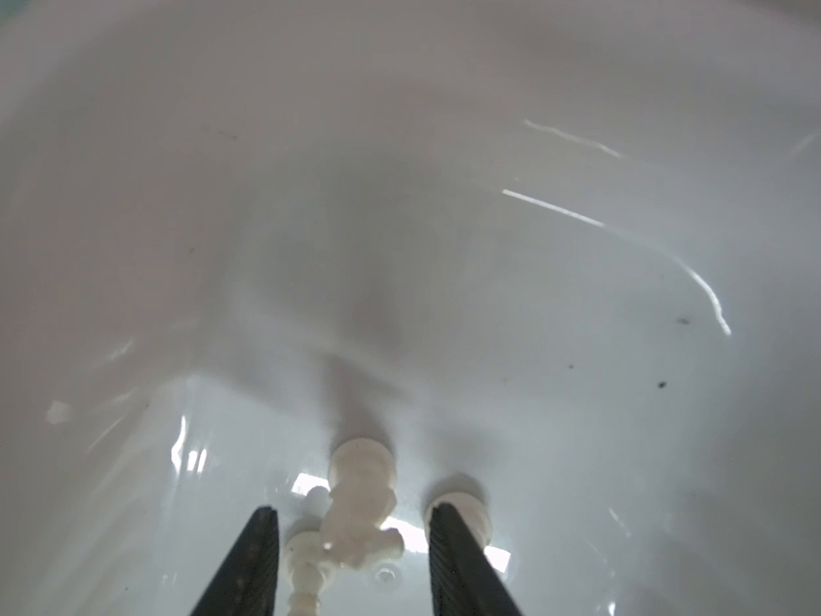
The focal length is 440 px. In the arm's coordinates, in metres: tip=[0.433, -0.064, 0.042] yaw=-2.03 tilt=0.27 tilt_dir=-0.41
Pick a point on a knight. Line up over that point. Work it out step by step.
Knight: pixel (359, 511)
Where the gripper would land: (354, 470)
Offset right in the image: about 0.001 m
Offset up in the image: about -0.011 m
Image right, in the arm's axes = (cos(yaw), sin(yaw)) = (cos(-2.03), sin(-2.03)) = (-0.443, -0.896)
Image up, in the arm's axes = (-sin(yaw), cos(yaw)) = (0.896, -0.443)
Move = offset right * image right + offset up * image up = 0.001 * (-0.443, -0.896) + (-0.011) * (0.896, -0.443) = (-0.010, 0.004) m
New position = tip + move = (0.433, -0.064) + (-0.010, 0.004) = (0.423, -0.060) m
Length of the move = sqrt((-0.010)^2 + 0.004^2) = 0.011 m
Lined up before moving (within 0.02 m)? 0.011 < 0.02, so yes
